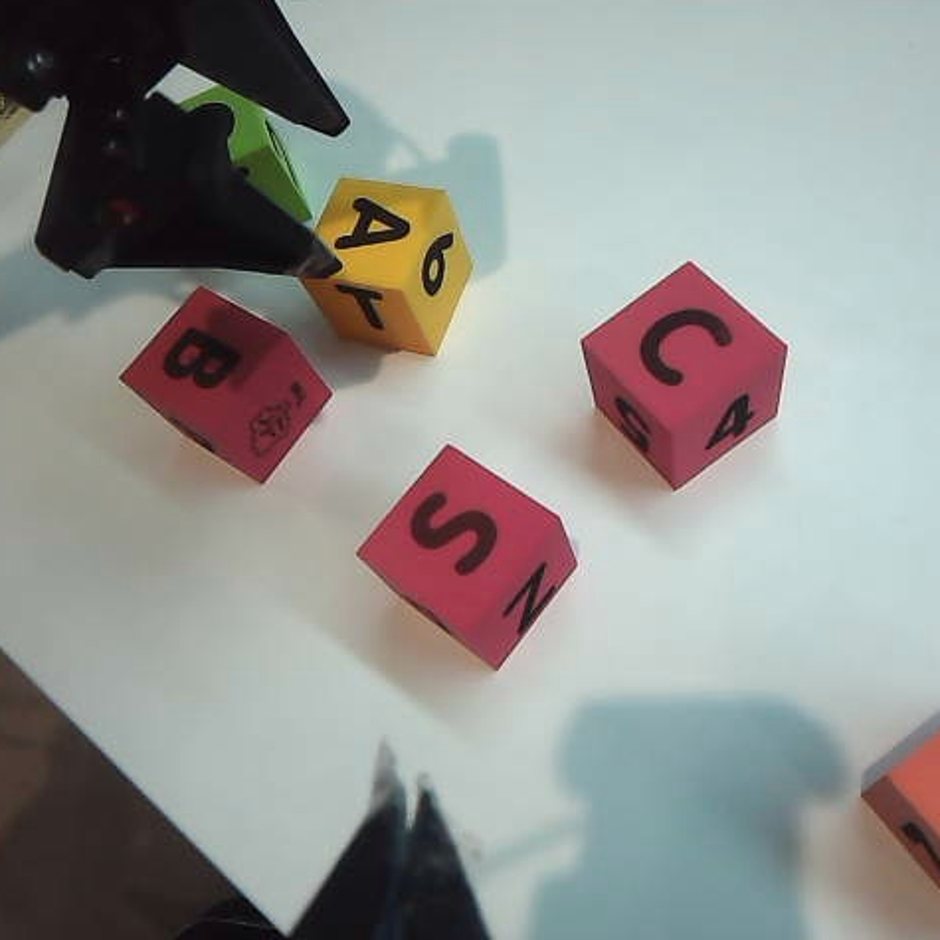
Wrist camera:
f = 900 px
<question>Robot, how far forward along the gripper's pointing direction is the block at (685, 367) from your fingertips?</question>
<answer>8.7in</answer>
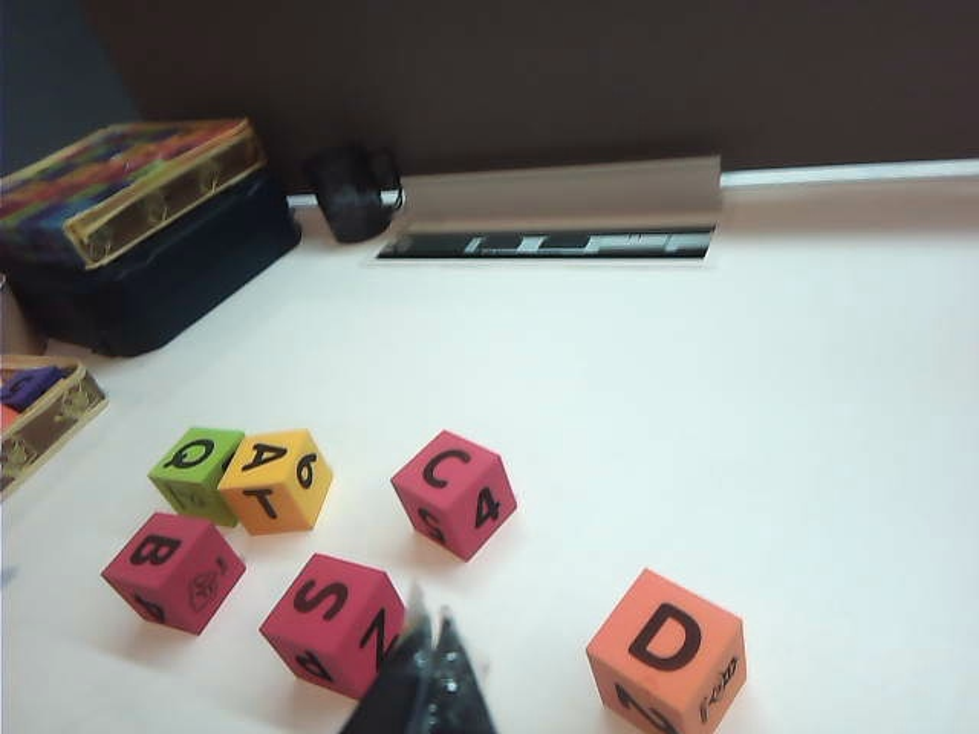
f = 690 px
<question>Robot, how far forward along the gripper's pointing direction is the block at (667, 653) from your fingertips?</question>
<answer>5.2in</answer>
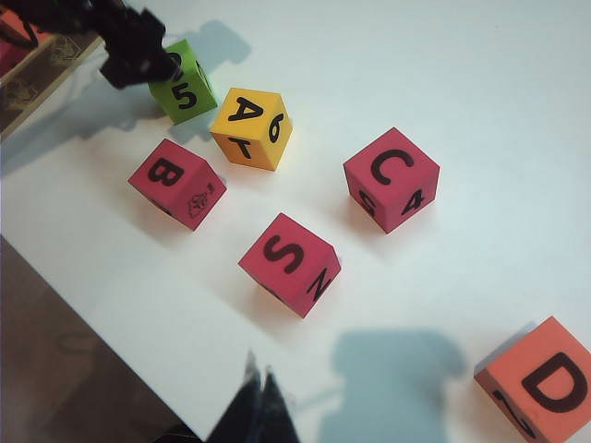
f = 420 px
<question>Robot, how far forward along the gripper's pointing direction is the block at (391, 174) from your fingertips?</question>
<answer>8.7in</answer>
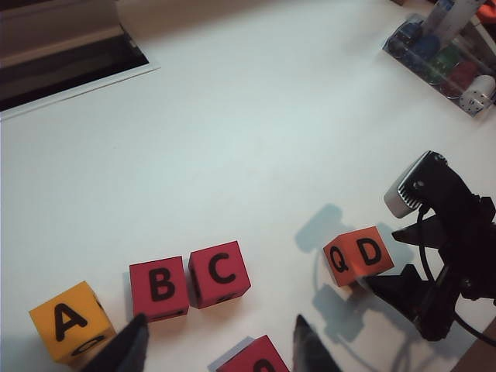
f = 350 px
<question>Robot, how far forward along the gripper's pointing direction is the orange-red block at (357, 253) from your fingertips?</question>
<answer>9.8in</answer>
